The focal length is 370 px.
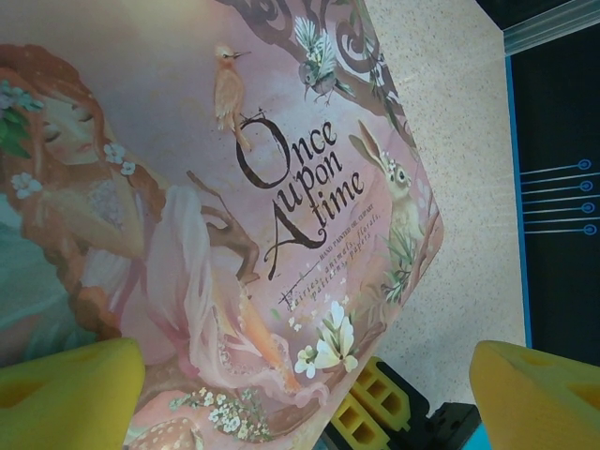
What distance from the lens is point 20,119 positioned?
8.8 centimetres

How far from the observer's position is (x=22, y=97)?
0.292 ft

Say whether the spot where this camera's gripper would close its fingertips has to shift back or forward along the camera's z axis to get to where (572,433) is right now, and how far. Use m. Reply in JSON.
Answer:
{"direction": "back", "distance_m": 0.033}

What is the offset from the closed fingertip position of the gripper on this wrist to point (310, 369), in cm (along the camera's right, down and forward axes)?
(0.3, 2.5, 5.5)

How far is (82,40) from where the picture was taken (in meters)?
0.098

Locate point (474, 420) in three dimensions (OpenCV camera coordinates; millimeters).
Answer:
(101, 113, 209)

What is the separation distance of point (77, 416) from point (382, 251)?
5.78 inches

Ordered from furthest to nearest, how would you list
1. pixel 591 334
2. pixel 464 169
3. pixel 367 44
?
1. pixel 591 334
2. pixel 464 169
3. pixel 367 44

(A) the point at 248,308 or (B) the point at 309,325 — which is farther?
(B) the point at 309,325

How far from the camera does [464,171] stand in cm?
48.2

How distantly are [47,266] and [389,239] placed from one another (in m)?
0.150

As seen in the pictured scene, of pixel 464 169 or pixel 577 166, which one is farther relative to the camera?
pixel 577 166

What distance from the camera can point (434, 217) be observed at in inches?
8.96

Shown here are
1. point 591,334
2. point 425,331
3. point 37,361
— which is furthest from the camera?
point 591,334

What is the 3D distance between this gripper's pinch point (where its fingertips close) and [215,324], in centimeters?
3.8

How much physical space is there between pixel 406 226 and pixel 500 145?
48.9 centimetres

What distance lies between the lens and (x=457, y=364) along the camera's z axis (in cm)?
42.9

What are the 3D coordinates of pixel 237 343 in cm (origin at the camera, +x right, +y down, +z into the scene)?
(-2.1, 4.0, 12.3)

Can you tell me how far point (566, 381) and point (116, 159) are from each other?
0.118 m

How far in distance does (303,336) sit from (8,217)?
10.4 centimetres

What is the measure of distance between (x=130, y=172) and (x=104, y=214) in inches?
0.55

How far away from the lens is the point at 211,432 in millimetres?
115

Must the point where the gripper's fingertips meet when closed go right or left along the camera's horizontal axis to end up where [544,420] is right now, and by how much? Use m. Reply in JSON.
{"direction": "right", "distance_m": 0.043}

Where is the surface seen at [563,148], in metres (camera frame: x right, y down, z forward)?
(0.469, -0.135, 0.641)

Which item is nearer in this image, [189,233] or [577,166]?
[189,233]

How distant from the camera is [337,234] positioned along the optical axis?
0.536 feet

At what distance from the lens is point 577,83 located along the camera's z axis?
63.0 centimetres
